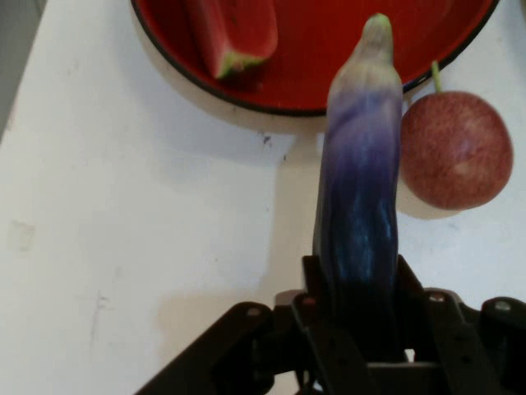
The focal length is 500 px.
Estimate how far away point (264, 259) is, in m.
0.32
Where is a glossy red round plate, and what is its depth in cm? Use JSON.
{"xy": [431, 29], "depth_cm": 31.8}
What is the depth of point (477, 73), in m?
0.32
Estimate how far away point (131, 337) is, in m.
0.32
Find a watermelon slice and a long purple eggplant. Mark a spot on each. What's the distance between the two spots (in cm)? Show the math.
Watermelon slice: pixel (234, 30), depth: about 26.6 cm
Long purple eggplant: pixel (355, 230), depth: about 15.2 cm
Offset in the image plane: about 10.8 cm
Depth offset = 26.6 - 15.2 = 11.4 cm
Total distance = sqrt(offset in the image plane^2 + depth offset^2) = sqrt(10.8^2 + 11.4^2) = 15.7 cm
